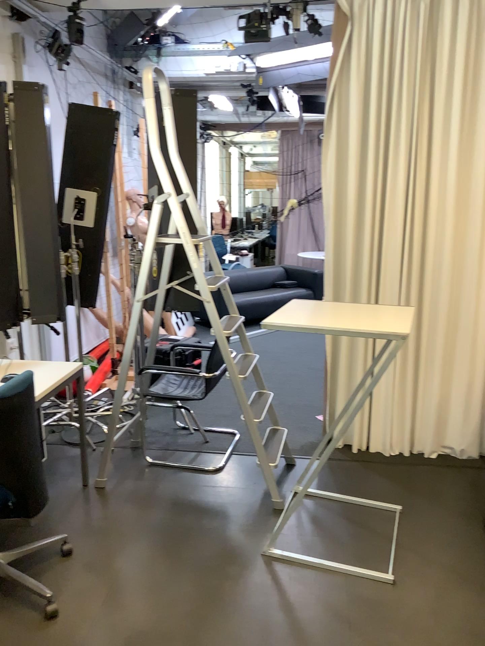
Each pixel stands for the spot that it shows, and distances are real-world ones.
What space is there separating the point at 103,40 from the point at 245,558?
11.9 feet

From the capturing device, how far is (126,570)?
236 cm

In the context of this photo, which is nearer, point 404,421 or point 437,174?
point 437,174

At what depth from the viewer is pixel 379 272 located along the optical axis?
10.7 ft

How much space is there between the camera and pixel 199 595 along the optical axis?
2.20 metres

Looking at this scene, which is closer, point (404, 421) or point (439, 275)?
point (439, 275)

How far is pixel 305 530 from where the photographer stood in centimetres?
263

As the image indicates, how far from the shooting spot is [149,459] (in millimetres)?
3354

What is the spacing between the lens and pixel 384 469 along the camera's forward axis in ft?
10.6

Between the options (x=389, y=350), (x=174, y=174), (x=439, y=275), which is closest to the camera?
(x=389, y=350)

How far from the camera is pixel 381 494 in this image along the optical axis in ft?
9.65

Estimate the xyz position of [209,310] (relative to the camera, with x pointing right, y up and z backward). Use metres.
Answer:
(-0.17, 0.03, -2.82)

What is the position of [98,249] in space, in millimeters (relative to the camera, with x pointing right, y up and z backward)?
(-959, 444, -3605)

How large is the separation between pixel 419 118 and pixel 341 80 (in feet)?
1.60

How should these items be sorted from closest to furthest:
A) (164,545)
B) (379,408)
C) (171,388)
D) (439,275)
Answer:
1. (164,545)
2. (439,275)
3. (379,408)
4. (171,388)

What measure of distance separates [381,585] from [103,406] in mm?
2350

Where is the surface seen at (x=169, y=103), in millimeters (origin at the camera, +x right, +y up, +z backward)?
(-397, 1169, -2955)

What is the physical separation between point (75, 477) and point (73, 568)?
2.69 feet

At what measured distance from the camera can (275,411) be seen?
14.1ft

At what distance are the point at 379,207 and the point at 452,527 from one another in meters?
1.77

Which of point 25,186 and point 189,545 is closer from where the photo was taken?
point 189,545

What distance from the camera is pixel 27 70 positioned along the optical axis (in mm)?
3746

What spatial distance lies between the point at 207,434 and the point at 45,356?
1.22 metres
